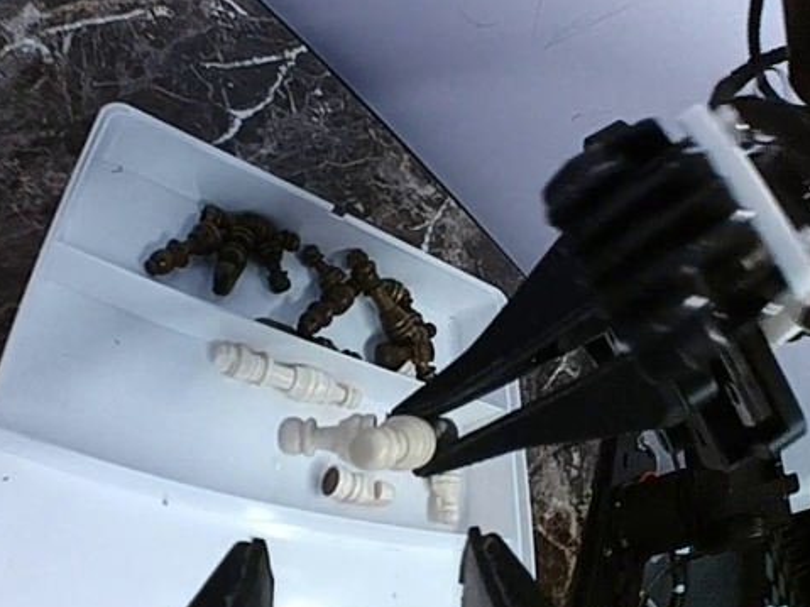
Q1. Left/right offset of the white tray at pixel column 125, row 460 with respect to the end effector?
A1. left 3.9 inches

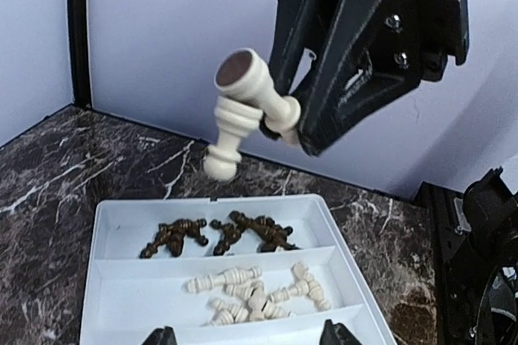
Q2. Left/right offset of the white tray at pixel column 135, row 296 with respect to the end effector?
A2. left 4.4 inches

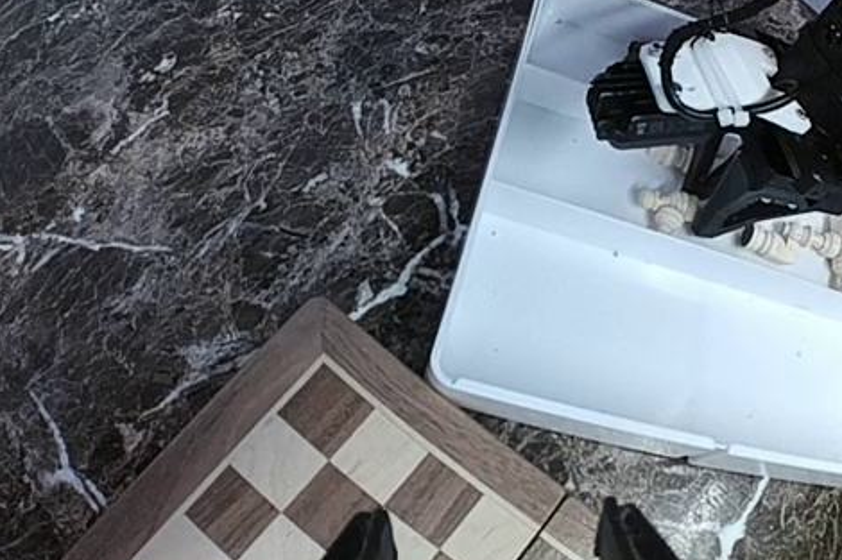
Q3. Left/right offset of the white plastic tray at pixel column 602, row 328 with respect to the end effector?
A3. right 2.3 inches

